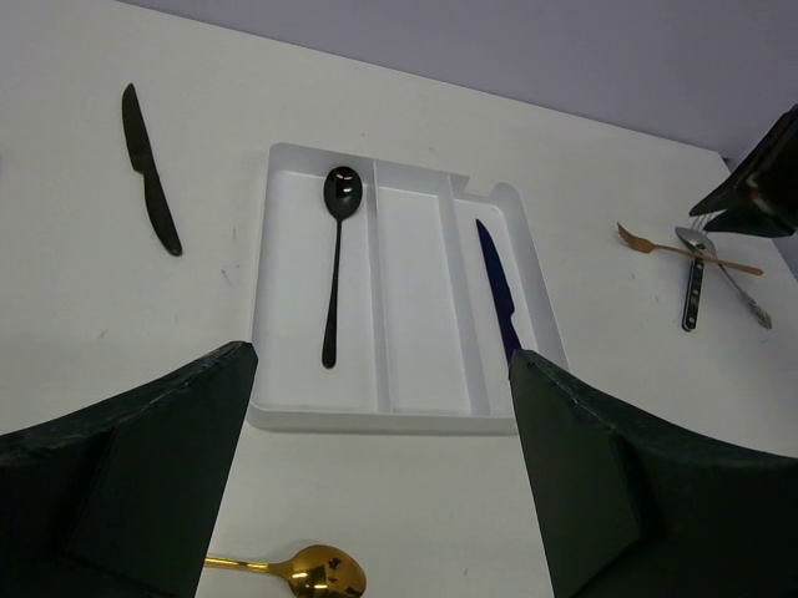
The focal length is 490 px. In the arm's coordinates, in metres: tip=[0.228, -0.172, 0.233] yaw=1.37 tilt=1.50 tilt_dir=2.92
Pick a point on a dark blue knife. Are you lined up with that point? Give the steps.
Dark blue knife: pixel (503, 298)
Where the gripper would land if lowered straight down: (278, 511)
Gap right in the picture ≈ 0.183 m
Gap up in the picture ≈ 0.208 m
Picture right, in the arm's axes = (cos(yaw), sin(yaw)) = (cos(1.37), sin(1.37)) = (0.199, 0.980)
Picture up, in the arm's axes = (-sin(yaw), cos(yaw)) = (-0.980, 0.199)
Move = gap right × picture right + gap up × picture up = 0.183 × (0.199, 0.980) + 0.208 × (-0.980, 0.199) = (-0.167, 0.221) m
New position = tip + move = (0.228, -0.172) + (-0.167, 0.221) = (0.061, 0.049) m
Distance to move = √((-0.167)² + 0.221²) = 0.277 m
Lined up (within 0.02 m)? 0.277 ≥ 0.02, so no
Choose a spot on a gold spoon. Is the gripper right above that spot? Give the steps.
Gold spoon: pixel (319, 572)
Where the gripper would land if lowered straight down: (278, 511)
Gap right in the picture ≈ 0.030 m
Gap up in the picture ≈ -0.035 m
Picture right, in the arm's axes = (cos(yaw), sin(yaw)) = (cos(1.37), sin(1.37)) = (0.199, 0.980)
Picture up, in the arm's axes = (-sin(yaw), cos(yaw)) = (-0.980, 0.199)
Move = gap right × picture right + gap up × picture up = 0.030 × (0.199, 0.980) + (-0.035) × (-0.980, 0.199) = (0.040, 0.022) m
New position = tip + move = (0.228, -0.172) + (0.040, 0.022) = (0.268, -0.150) m
Distance to move = √(0.040² + 0.022²) = 0.046 m
Lined up (within 0.02 m)? 0.046 ≥ 0.02, so no
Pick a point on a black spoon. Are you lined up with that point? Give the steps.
Black spoon: pixel (342, 186)
Where the gripper would land if lowered straight down: (278, 511)
Gap right in the picture ≈ 0.012 m
Gap up in the picture ≈ 0.282 m
Picture right, in the arm's axes = (cos(yaw), sin(yaw)) = (cos(1.37), sin(1.37)) = (0.199, 0.980)
Picture up, in the arm's axes = (-sin(yaw), cos(yaw)) = (-0.980, 0.199)
Move = gap right × picture right + gap up × picture up = 0.012 × (0.199, 0.980) + 0.282 × (-0.980, 0.199) = (-0.274, 0.068) m
New position = tip + move = (0.228, -0.172) + (-0.274, 0.068) = (-0.046, -0.104) m
Distance to move = √((-0.274)² + 0.068²) = 0.282 m
Lined up (within 0.02 m)? 0.282 ≥ 0.02, so no
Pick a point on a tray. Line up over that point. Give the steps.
Tray: pixel (419, 368)
Where the gripper would land if lowered straight down: (278, 511)
Gap right in the picture ≈ 0.099 m
Gap up in the picture ≈ 0.120 m
Picture right, in the arm's axes = (cos(yaw), sin(yaw)) = (cos(1.37), sin(1.37)) = (0.199, 0.980)
Picture up, in the arm's axes = (-sin(yaw), cos(yaw)) = (-0.980, 0.199)
Move = gap right × picture right + gap up × picture up = 0.099 × (0.199, 0.980) + 0.120 × (-0.980, 0.199) = (-0.098, 0.121) m
New position = tip + move = (0.228, -0.172) + (-0.098, 0.121) = (0.130, -0.051) m
Distance to move = √((-0.098)² + 0.121²) = 0.156 m
Already lined up (within 0.02 m)? 0.156 ≥ 0.02, so no
